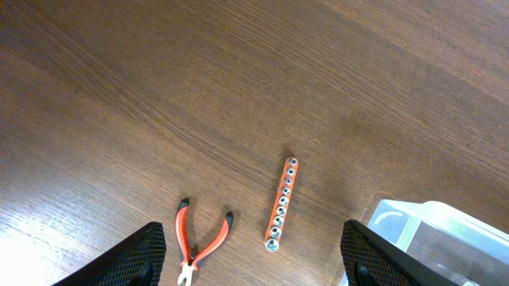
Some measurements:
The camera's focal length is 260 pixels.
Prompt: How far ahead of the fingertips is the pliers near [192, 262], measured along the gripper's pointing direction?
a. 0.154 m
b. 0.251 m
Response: a.

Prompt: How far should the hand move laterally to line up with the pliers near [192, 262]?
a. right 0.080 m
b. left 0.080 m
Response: b.

